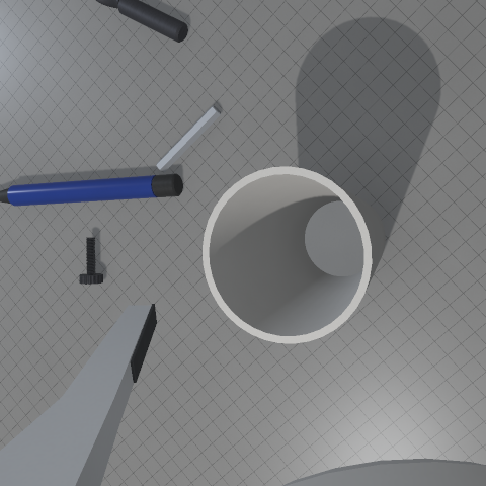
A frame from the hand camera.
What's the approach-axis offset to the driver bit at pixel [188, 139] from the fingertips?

about 8.1 inches

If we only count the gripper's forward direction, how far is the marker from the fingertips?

about 8.0 inches

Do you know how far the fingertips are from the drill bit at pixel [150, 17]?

about 10.3 inches

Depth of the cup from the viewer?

about 12.5 inches

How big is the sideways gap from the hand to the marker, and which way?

left by 5.7 inches

